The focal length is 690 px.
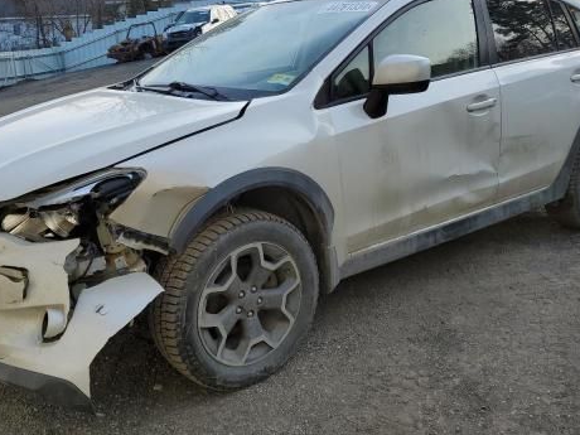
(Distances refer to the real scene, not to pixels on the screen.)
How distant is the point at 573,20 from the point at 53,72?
28.1 m

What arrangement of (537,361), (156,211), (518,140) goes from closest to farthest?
1. (156,211)
2. (537,361)
3. (518,140)

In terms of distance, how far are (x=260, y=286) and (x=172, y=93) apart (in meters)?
1.18

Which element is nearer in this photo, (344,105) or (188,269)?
(188,269)

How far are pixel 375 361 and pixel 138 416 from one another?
1122 millimetres

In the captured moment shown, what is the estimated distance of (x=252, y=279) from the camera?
3.04 meters

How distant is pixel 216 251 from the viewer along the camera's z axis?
9.38 ft

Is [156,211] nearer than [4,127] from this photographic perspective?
Yes

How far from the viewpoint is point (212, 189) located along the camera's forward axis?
2.84m

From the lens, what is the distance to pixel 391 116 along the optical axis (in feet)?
11.3

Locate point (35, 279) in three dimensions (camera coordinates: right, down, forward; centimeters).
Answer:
(-93, 23, 253)

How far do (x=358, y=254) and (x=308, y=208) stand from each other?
416mm

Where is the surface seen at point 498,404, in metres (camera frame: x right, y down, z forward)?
(0.87, 0.77, 2.89)

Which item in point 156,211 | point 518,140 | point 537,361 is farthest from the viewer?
point 518,140

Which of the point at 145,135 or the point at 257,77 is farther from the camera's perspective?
the point at 257,77

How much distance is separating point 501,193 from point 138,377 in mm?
2342

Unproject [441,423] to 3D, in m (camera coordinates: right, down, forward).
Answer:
(0.61, 0.82, 2.79)

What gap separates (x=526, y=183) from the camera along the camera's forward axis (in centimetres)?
428

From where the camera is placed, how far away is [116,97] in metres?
3.67

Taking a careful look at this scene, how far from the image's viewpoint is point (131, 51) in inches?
1024

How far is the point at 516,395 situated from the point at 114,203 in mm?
1847

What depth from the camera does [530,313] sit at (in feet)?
12.2

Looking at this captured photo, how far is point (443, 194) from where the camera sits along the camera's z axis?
148 inches
